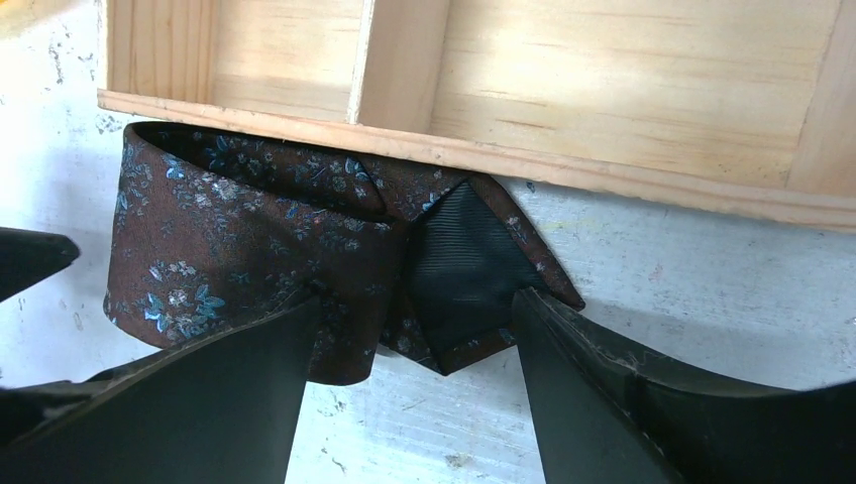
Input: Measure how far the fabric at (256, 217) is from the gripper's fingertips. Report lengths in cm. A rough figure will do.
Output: 6 centimeters
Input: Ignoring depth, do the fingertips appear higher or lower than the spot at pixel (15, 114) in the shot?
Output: lower
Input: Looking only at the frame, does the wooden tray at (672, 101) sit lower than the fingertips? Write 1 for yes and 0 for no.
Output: 0
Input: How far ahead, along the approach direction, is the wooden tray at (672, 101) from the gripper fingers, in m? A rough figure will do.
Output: 0.03 meters
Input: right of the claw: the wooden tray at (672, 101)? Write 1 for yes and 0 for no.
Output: 1
